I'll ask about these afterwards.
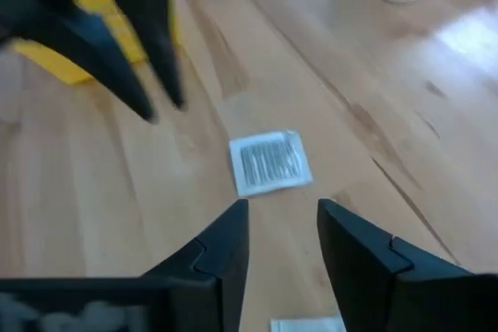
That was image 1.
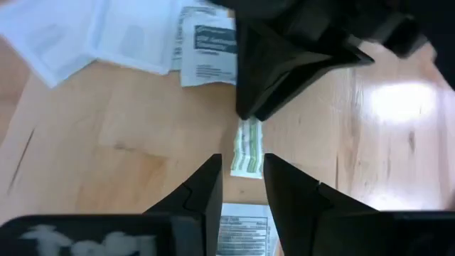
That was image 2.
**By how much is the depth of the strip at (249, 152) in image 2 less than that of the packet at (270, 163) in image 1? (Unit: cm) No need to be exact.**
7 cm.

